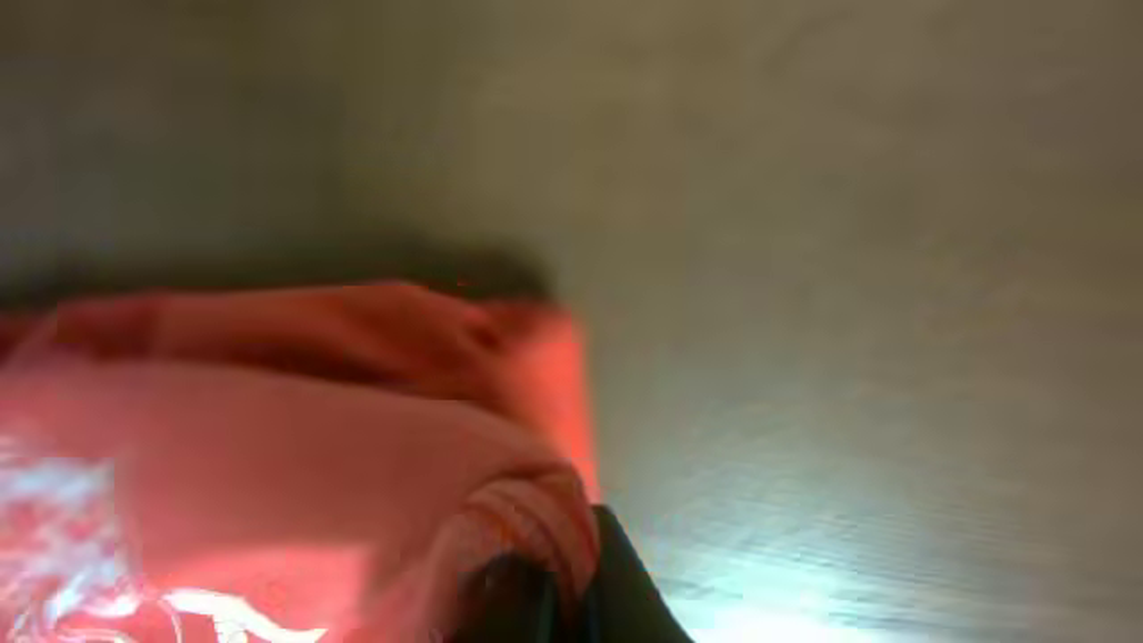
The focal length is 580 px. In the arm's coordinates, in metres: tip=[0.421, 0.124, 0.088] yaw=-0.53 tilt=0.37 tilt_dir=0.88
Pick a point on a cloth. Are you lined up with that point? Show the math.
Cloth: pixel (288, 449)
Going straight down, the gripper lands at: (549, 406)
Error right in the image ≈ -0.076 m
Error up in the image ≈ -0.007 m
Image right, in the arm's axes = (cos(yaw), sin(yaw)) = (cos(-0.53), sin(-0.53)) = (0.863, -0.506)
Image up, in the arm's axes = (-sin(yaw), cos(yaw)) = (0.506, 0.863)
Move = error right * image right + error up * image up = -0.076 * (0.863, -0.506) + (-0.007) * (0.506, 0.863) = (-0.069, 0.032) m
Target = tip + move = (0.421, 0.124) + (-0.069, 0.032) = (0.352, 0.156) m
Distance to move = sqrt((-0.069)^2 + 0.032^2) = 0.076 m
Lined up (within 0.02 m)? 0.076 >= 0.02, so no
